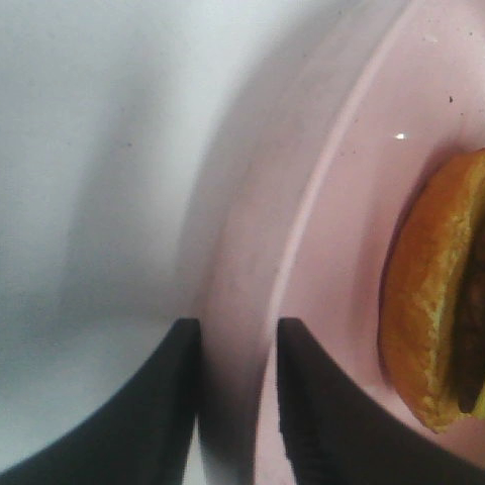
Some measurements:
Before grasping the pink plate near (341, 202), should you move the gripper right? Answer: yes
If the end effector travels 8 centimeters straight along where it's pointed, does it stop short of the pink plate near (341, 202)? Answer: no
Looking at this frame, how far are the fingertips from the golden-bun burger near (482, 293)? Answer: approx 7.3 centimeters
